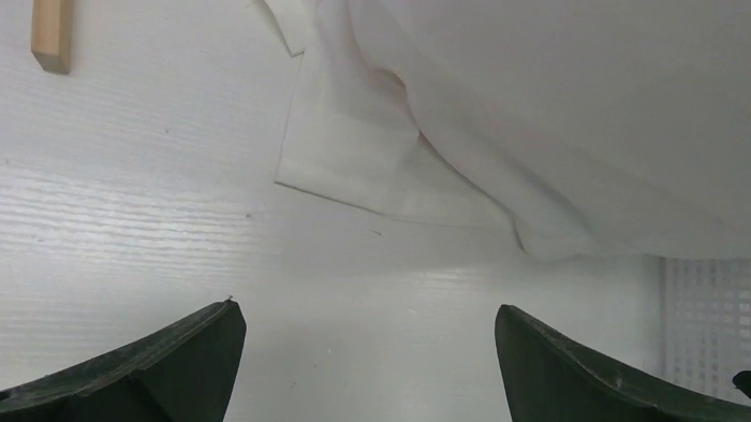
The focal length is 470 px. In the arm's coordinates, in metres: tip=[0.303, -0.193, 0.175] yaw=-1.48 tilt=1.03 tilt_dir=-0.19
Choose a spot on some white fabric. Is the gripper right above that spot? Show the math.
White fabric: at (586, 115)
Spot straight below the gripper: (268, 303)
Error right in the image ≈ 0.099 m
Error up in the image ≈ 0.081 m
Image right, in the arm's axes = (cos(yaw), sin(yaw)) = (cos(-1.48), sin(-1.48)) = (0.091, -0.996)
Image up, in the arm's axes = (-sin(yaw), cos(yaw)) = (0.996, 0.091)
Move = error right × image right + error up × image up = 0.099 × (0.091, -0.996) + 0.081 × (0.996, 0.091) = (0.090, -0.091) m
New position = tip + move = (0.303, -0.193) + (0.090, -0.091) = (0.393, -0.284) m
Distance to move = √(0.090² + (-0.091)²) = 0.128 m
Lined up (within 0.02 m)? 0.128 ≥ 0.02, so no
